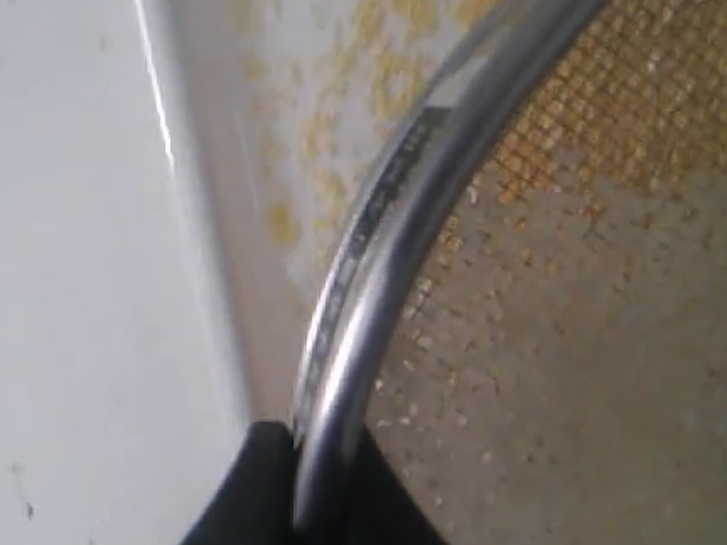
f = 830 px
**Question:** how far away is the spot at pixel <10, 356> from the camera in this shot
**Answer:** Around 7.3 inches.

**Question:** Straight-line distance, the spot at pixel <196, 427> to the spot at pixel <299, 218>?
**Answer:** It's about 2.2 inches.

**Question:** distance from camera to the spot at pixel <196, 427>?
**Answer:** Roughly 7.7 inches.

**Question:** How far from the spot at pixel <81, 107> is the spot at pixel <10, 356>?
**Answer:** The distance is about 2.3 inches.

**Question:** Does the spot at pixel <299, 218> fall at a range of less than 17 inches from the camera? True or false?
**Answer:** True.

